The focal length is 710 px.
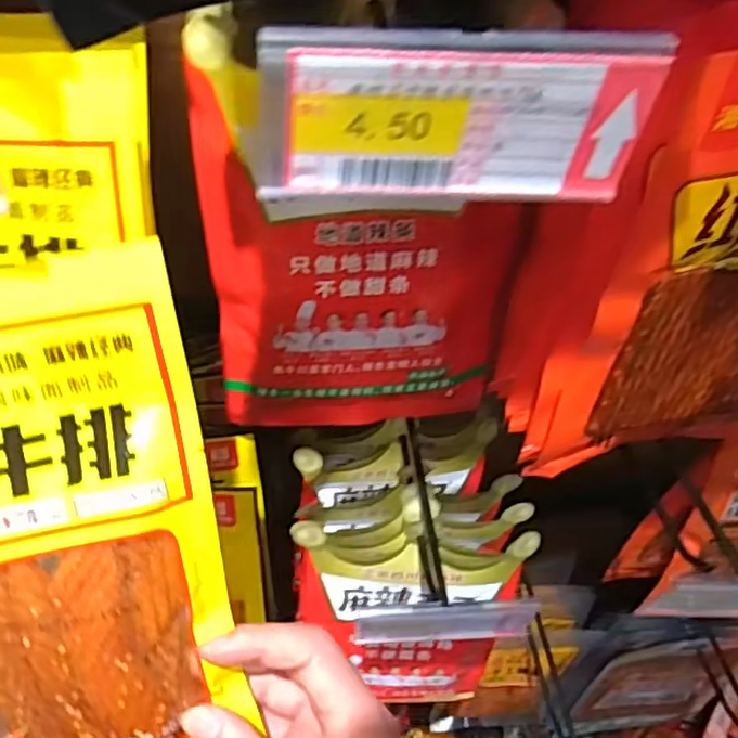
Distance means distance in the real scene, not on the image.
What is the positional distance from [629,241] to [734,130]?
54mm

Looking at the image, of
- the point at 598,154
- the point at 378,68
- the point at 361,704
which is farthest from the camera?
the point at 361,704

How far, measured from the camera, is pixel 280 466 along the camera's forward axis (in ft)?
1.842

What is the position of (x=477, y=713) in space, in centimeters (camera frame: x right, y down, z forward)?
(13.1, 42.4, 86.1)

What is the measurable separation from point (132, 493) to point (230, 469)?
272mm

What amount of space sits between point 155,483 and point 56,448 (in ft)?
0.127

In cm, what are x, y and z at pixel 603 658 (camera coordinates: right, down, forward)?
(24.5, 30.9, 76.7)

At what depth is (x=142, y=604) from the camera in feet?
0.870

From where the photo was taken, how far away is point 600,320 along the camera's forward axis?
1.172 ft

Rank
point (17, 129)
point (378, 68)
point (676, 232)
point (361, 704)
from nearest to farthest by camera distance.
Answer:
1. point (378, 68)
2. point (17, 129)
3. point (361, 704)
4. point (676, 232)

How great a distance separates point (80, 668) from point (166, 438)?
10.3cm

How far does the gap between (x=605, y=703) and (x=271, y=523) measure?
51.1cm

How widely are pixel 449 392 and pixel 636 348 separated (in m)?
0.132

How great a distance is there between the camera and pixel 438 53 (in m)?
0.183

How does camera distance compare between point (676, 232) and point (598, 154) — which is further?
point (676, 232)

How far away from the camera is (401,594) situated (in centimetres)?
52.5

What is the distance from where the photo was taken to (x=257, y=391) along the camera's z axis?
455 mm

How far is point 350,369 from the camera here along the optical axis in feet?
1.463

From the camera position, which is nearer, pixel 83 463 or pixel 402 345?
pixel 83 463

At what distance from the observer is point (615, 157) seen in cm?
21.0

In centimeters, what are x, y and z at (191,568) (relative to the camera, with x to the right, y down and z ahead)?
(-7.2, 8.1, 27.4)

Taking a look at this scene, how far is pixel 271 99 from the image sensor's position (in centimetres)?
18.5

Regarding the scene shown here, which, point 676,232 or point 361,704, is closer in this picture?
point 361,704
